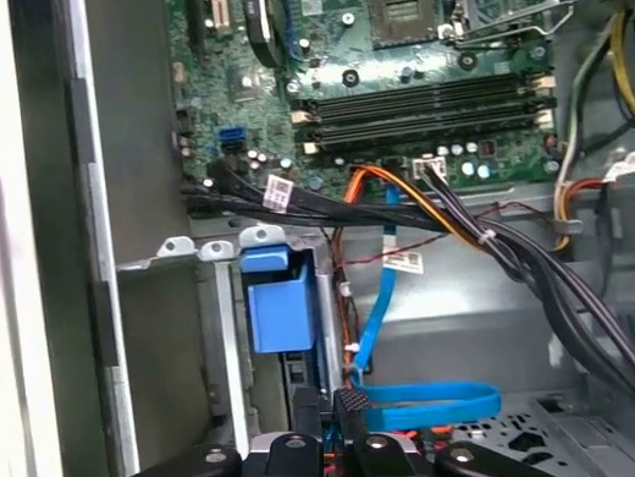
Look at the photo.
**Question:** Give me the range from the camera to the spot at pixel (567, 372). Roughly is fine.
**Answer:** It's 0.33 meters away.

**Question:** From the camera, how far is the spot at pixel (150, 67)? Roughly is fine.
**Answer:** I'd say 0.28 meters.

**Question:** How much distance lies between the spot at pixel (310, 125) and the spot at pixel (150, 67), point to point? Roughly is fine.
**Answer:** Just about 0.10 meters.

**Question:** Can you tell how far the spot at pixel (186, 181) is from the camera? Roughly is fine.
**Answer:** The spot at pixel (186, 181) sits about 0.32 meters away.

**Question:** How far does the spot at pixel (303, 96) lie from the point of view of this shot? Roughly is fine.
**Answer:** Maybe 0.32 meters.

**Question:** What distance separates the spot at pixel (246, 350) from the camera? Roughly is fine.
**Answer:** About 0.19 meters.

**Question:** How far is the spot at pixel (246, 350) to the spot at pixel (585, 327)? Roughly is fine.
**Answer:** Best guess: 0.15 meters.

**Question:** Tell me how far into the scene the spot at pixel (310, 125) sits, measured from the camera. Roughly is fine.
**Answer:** It's about 0.32 meters away.

